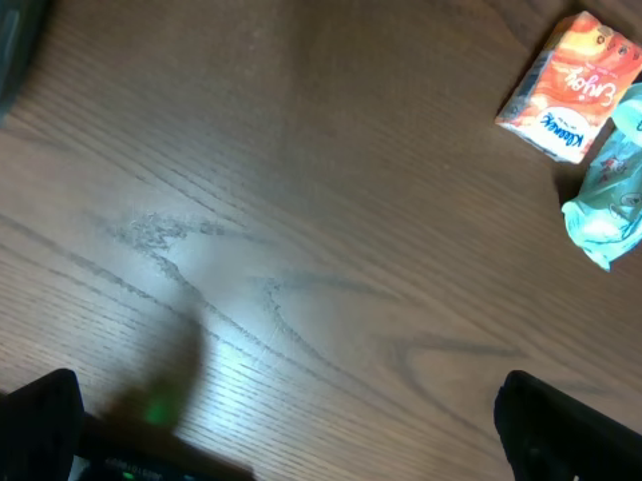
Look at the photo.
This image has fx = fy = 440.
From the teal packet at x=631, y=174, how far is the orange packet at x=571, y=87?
0.073m.
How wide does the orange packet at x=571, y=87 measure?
0.055m.
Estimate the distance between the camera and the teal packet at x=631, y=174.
0.275m.
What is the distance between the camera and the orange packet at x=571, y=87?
0.255m.
